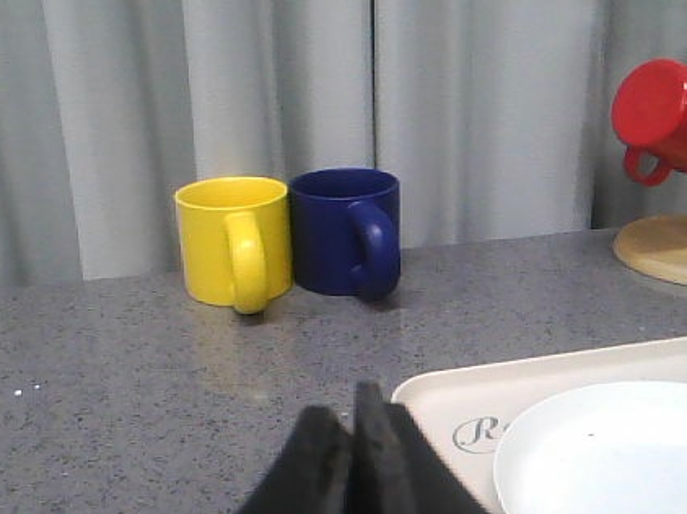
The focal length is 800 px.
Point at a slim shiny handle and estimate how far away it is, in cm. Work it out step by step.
Location: (241, 223)
Edges: (242, 212), (252, 312)
Span in the image = √((252 - 242)² + (312 - 212)²) = 100 px
Physical span ≈ 7.4 cm
Depth = focal length · physical span / span in the image = 800 · 7.4 / 100 = 59.2 cm
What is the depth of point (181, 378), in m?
0.52
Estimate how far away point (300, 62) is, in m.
0.66
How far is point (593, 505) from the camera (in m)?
0.38
